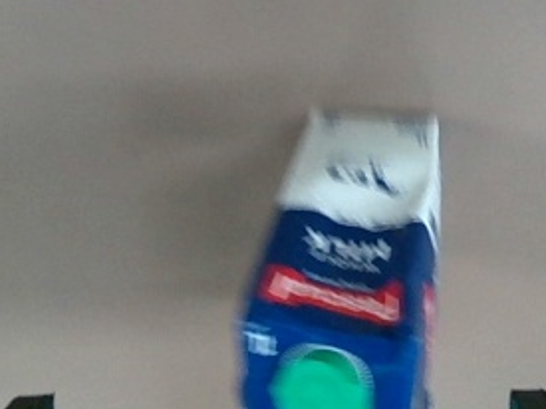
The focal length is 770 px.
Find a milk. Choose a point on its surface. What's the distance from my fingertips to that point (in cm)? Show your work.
Where the fingertips would meet: pixel (283, 404), depth ≈ 16.4 cm
Milk: pixel (340, 330), depth ≈ 28.7 cm
Ahead = object depth - fingertip depth = 28.7 - 16.4 = 12.3 cm
Right of the fingertips ≈ 1.3 cm
Down from the fingertips ≈ 1.7 cm
Total distance = √(ahead² + right² + down²) = √(12.3² + 1.3² + 1.7²) = 12.5 cm
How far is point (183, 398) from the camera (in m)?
0.542
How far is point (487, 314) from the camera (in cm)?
49.6
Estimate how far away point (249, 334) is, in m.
0.292
